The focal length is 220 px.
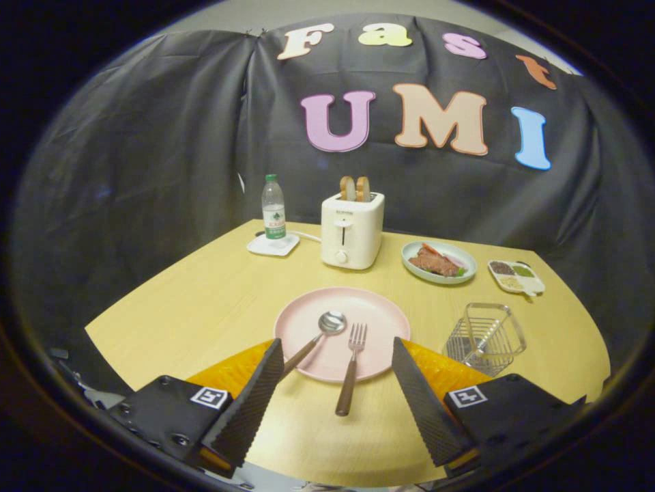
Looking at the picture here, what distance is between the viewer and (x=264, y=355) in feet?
0.361

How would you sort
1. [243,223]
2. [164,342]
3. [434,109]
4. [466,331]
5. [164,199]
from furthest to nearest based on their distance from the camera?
[243,223] → [164,199] → [434,109] → [164,342] → [466,331]

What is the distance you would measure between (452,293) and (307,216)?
697mm

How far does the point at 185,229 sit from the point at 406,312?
88.3 cm

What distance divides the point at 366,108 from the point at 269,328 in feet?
2.846

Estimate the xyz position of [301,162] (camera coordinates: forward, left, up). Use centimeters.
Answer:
(86.9, 11.3, 39.6)

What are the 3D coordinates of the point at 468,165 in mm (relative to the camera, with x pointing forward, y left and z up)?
(644, -502, 347)

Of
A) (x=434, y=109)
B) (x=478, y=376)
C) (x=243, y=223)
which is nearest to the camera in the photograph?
(x=478, y=376)

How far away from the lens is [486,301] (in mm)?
374

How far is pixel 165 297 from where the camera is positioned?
0.400 metres

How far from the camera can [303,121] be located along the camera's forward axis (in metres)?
0.792

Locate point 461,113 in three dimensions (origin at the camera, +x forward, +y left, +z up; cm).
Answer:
(56.7, -47.7, 57.5)

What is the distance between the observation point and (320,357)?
281mm

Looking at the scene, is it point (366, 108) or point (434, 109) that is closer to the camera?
point (434, 109)

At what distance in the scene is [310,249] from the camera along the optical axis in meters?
0.630

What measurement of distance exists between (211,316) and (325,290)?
0.227 metres

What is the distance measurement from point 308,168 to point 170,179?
1.869 feet

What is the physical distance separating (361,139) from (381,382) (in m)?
0.848

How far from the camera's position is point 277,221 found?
1.954 ft

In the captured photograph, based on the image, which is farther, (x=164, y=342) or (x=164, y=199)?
(x=164, y=199)

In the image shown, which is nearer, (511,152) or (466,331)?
(466,331)

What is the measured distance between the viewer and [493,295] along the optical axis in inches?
15.34

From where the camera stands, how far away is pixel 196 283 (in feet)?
1.516
